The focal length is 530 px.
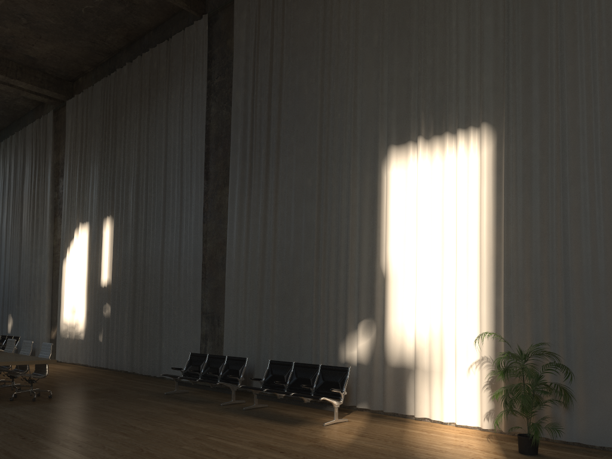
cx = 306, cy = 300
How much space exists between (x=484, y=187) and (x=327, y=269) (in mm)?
3138

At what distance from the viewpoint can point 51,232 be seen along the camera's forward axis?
59.2ft

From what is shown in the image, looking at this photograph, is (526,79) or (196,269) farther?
(196,269)

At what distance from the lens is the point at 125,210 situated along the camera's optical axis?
14.5 metres

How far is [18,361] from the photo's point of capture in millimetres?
8758

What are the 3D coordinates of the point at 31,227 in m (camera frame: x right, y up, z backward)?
(-9.90, 2.64, -18.97)

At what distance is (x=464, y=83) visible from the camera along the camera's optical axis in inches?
309

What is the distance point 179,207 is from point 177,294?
2100 mm

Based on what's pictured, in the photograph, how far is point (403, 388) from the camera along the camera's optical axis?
27.2ft

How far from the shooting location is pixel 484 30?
763 cm

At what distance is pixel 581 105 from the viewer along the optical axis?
22.1 ft

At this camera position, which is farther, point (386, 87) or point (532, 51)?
point (386, 87)

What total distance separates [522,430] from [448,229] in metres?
3.03

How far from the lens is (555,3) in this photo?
7.00 m

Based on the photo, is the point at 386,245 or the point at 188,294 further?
the point at 188,294

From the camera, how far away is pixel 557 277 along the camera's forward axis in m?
6.81

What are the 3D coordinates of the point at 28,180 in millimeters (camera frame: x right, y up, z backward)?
(-10268, 4438, -19468)

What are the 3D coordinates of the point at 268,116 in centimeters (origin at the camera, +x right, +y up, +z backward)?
(-76, 375, -1070)

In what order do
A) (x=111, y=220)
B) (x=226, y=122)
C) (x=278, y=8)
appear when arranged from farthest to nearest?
(x=111, y=220) > (x=226, y=122) > (x=278, y=8)

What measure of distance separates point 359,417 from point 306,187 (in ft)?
14.3

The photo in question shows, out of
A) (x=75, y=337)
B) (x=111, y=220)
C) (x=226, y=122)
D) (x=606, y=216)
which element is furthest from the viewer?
(x=75, y=337)

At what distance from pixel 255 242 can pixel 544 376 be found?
615cm

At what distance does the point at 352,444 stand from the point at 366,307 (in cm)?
288
